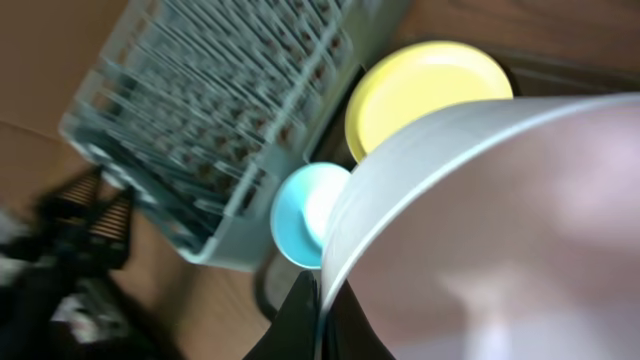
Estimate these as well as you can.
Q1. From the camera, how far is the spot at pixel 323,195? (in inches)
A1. ~16.4 inches

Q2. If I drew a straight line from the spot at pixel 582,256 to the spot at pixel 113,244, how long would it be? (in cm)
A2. ~37.3 centimeters

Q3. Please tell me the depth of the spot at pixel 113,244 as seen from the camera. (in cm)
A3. ~32.8 centimeters

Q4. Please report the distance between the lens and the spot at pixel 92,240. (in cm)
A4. ~31.2 centimeters

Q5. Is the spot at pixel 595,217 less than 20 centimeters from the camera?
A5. yes

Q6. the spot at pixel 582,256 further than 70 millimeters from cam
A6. yes

